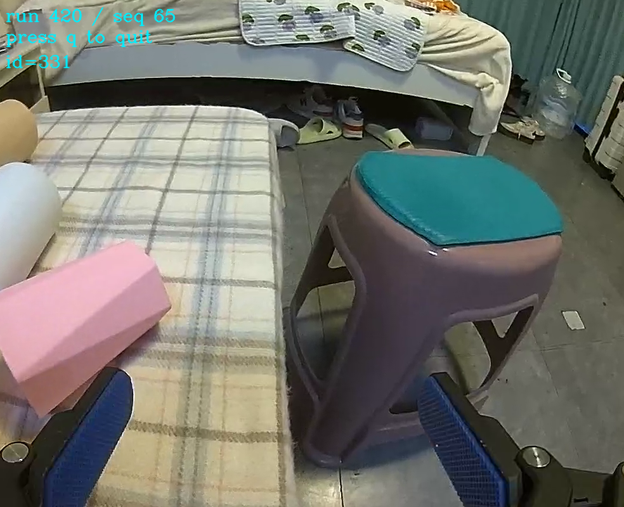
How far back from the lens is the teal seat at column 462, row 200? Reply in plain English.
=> The teal seat at column 462, row 200 is at a depth of 465mm.
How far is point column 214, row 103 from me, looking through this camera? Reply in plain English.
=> The scene depth at point column 214, row 103 is 1533mm.
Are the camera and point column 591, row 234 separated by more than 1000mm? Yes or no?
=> yes
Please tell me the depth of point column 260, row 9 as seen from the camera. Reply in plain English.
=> Along the camera's viewing axis, point column 260, row 9 is 1141mm out.
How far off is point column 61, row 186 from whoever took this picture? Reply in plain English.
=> Seen from the camera, point column 61, row 186 lies at a depth of 308mm.
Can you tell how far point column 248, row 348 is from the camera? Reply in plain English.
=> The range from the camera to point column 248, row 348 is 220mm.
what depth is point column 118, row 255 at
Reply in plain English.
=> The depth of point column 118, row 255 is 192mm.
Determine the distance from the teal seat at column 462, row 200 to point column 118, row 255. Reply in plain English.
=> The distance separating the teal seat at column 462, row 200 and point column 118, row 255 is roughly 406mm.
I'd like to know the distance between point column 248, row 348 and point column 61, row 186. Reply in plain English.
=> Point column 248, row 348 and point column 61, row 186 sit about 247mm from each other.
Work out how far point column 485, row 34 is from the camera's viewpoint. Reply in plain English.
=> Along the camera's viewing axis, point column 485, row 34 is 1262mm out.
